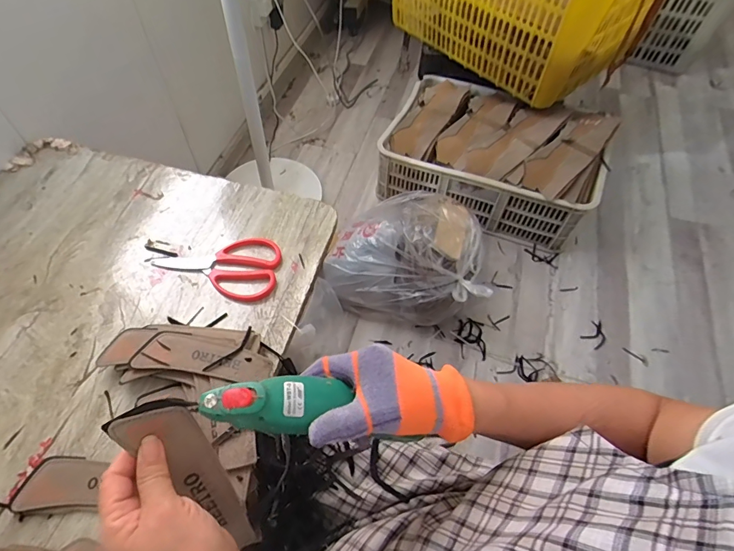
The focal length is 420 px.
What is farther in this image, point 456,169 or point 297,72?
point 297,72

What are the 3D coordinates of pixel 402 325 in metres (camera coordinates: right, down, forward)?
(0.088, 0.132, 1.141)

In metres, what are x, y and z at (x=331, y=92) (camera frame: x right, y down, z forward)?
(-0.145, -0.725, 1.675)

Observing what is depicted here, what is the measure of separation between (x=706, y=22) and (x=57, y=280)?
2065 mm

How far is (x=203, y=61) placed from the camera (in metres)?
1.11

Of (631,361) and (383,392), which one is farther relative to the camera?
(631,361)

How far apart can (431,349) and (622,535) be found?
88.5cm

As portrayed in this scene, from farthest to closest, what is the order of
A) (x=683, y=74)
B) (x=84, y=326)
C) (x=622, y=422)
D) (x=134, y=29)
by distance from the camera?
(x=683, y=74) > (x=134, y=29) > (x=84, y=326) > (x=622, y=422)

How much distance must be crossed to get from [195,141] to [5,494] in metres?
1.07

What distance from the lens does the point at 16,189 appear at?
670 millimetres

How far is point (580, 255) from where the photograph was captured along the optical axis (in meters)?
1.29

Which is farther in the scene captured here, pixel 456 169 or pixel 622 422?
pixel 456 169

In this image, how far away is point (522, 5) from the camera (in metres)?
1.11

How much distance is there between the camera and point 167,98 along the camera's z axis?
3.581 feet

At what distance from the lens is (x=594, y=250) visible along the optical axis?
4.289ft

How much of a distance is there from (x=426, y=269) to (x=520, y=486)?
0.70 meters

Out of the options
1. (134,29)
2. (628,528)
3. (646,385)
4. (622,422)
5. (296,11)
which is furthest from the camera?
(296,11)

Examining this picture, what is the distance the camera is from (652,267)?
129.0cm

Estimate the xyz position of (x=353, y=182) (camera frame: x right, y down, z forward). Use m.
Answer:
(-0.051, -0.323, 1.470)

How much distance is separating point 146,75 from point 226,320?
815mm

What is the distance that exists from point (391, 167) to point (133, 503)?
3.819 ft

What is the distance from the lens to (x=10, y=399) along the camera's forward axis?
47.6cm

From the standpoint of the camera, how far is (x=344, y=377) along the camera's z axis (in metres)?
0.34
